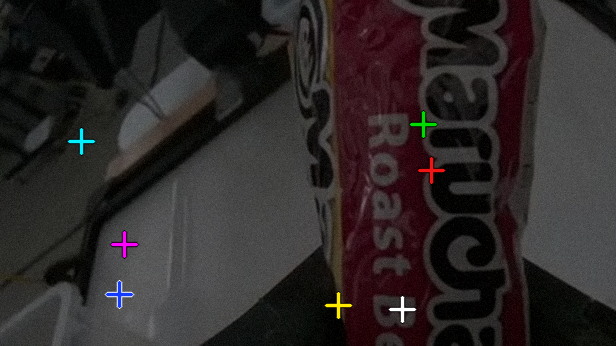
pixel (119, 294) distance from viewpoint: 72.5 cm
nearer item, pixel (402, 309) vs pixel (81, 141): pixel (402, 309)
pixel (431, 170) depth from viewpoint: 6.4 cm
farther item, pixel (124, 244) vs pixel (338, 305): pixel (124, 244)
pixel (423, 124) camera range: 6.5 cm
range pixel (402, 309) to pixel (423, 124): 2.5 cm
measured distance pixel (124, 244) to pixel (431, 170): 79.3 cm
